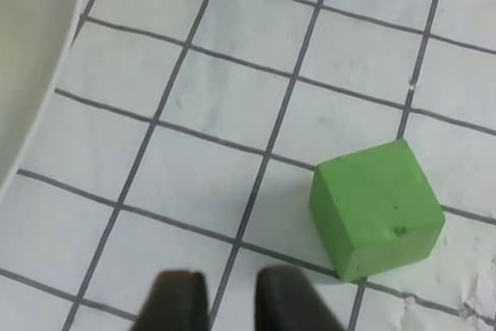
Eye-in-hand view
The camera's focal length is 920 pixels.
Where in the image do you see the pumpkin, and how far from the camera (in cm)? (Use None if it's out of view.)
None
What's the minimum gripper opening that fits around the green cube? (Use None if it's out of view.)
4.3 cm
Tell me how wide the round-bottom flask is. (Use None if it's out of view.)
None
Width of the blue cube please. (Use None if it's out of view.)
None
